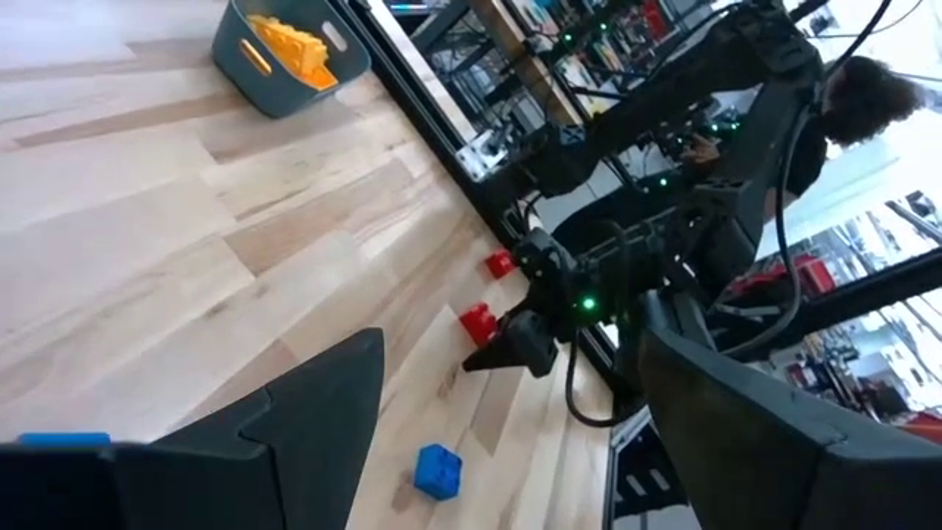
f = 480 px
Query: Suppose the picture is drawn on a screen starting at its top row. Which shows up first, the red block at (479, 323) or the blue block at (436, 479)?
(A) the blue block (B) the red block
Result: (B) the red block
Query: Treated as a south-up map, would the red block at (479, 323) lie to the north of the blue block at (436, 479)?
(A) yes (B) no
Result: (B) no
